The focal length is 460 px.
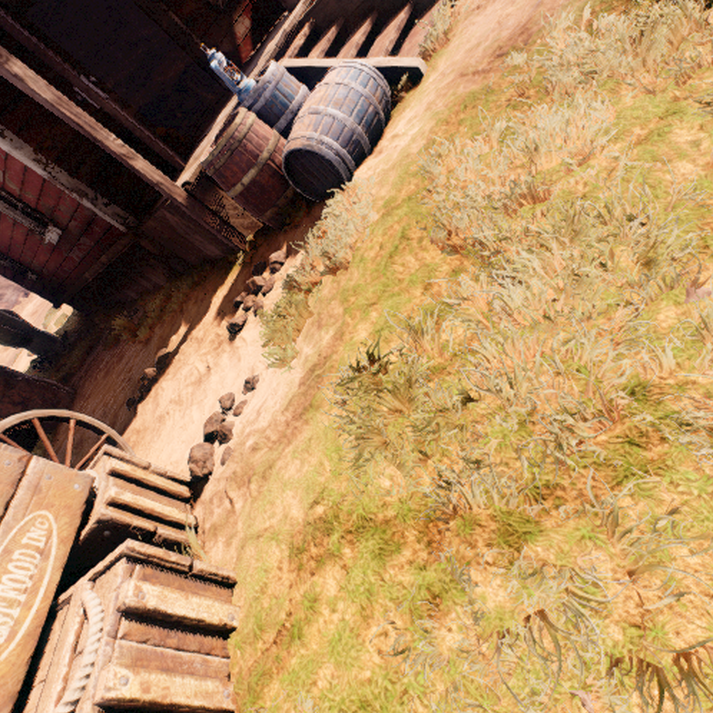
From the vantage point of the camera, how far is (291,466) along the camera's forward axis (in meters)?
2.16

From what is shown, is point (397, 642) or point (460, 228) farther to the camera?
point (460, 228)

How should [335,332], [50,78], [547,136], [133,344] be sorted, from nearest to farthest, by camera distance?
1. [547,136]
2. [335,332]
3. [50,78]
4. [133,344]

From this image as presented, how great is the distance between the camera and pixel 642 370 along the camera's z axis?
155 centimetres

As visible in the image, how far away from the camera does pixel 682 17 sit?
2129 millimetres

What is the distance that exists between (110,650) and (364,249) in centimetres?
218

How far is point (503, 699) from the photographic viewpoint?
4.18 feet

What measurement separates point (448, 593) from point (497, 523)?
0.90 feet

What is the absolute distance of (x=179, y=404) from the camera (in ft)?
12.9

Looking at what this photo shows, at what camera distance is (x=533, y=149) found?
222 centimetres

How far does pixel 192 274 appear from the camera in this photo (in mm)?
5837

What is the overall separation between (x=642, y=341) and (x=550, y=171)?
998 millimetres

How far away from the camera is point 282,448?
89.0 inches

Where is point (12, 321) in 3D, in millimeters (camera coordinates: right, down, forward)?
(-8006, -811, 10530)

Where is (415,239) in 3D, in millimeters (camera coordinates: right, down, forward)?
(320, -629, 2484)

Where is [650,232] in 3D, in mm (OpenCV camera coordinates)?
(1032, -434, 1630)

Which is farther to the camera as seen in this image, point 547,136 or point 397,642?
point 547,136

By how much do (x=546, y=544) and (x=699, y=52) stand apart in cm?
220

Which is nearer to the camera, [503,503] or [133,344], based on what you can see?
[503,503]

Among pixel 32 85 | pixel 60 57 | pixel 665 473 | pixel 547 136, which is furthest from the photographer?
pixel 60 57

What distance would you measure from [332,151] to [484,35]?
1.43 m

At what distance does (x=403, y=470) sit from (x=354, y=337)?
32.6 inches

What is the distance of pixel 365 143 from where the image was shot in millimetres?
3732
